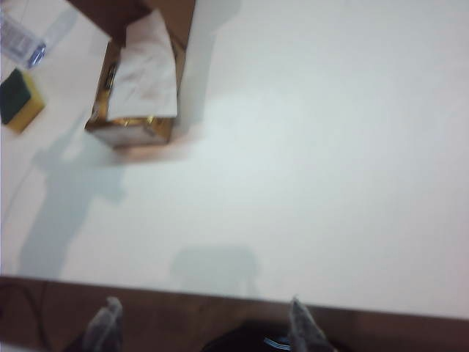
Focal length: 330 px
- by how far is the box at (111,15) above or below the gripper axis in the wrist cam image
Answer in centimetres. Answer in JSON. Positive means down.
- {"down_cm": -3.3}
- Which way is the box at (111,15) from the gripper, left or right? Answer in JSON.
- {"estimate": "left"}
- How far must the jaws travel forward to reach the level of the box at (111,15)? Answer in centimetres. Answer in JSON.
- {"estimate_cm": 40.2}
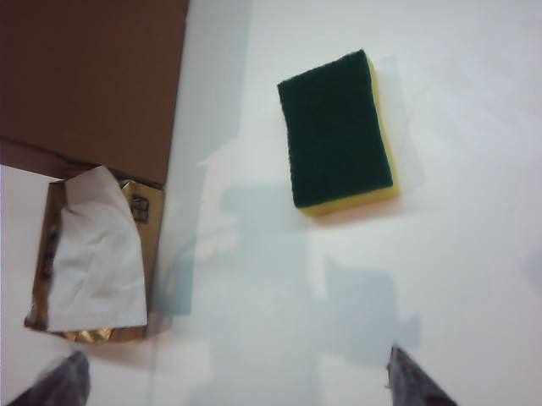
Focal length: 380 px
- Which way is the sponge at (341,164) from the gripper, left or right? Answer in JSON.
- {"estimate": "right"}
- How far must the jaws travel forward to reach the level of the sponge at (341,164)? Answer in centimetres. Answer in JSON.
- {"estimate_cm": 17.8}
